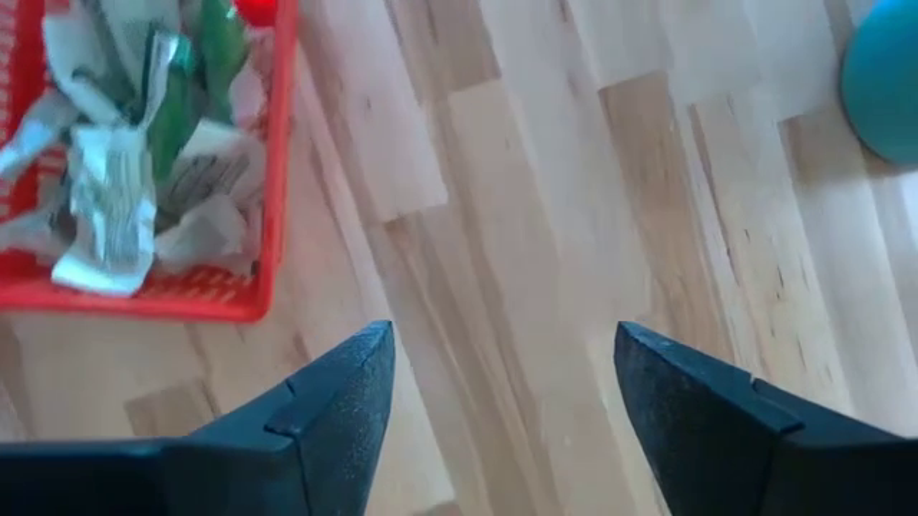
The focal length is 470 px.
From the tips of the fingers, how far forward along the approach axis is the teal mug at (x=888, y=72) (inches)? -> 5.7 in
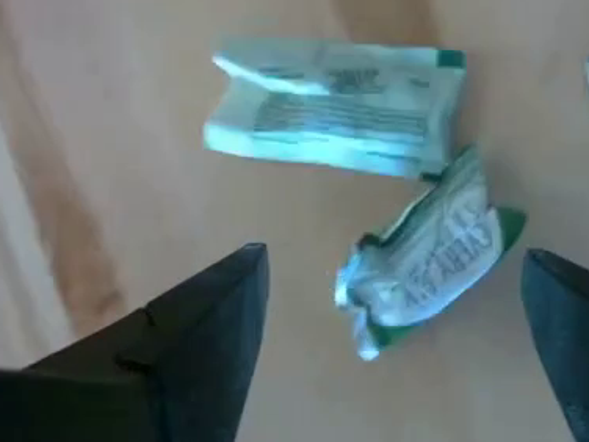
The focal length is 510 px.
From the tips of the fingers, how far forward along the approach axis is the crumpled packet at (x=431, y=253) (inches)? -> 0.4 in
